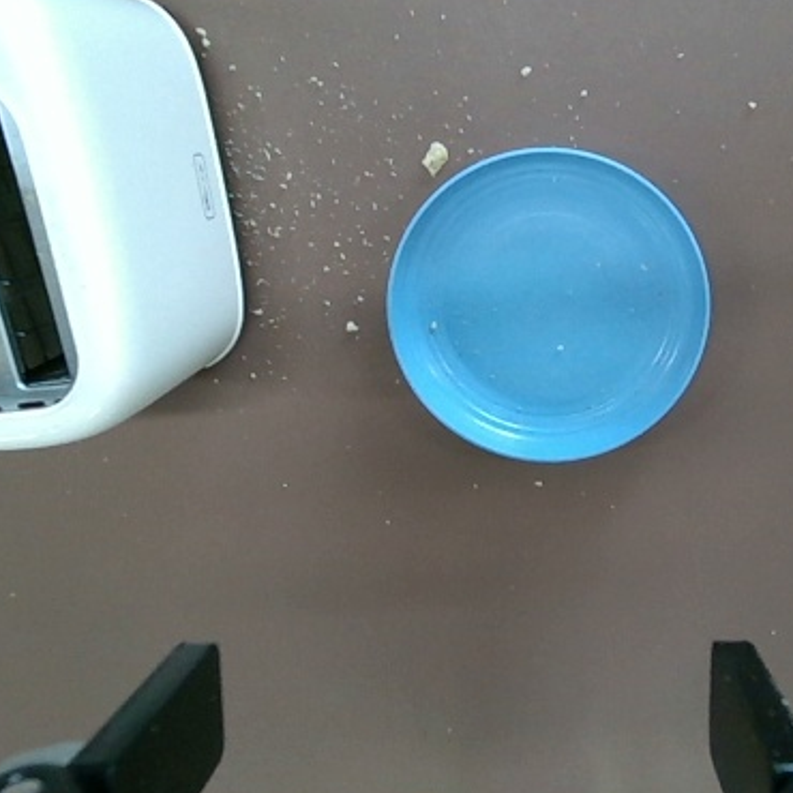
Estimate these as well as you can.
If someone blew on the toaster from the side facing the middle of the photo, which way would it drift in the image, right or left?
left
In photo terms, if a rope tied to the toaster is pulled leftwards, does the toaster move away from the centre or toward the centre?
away from the centre
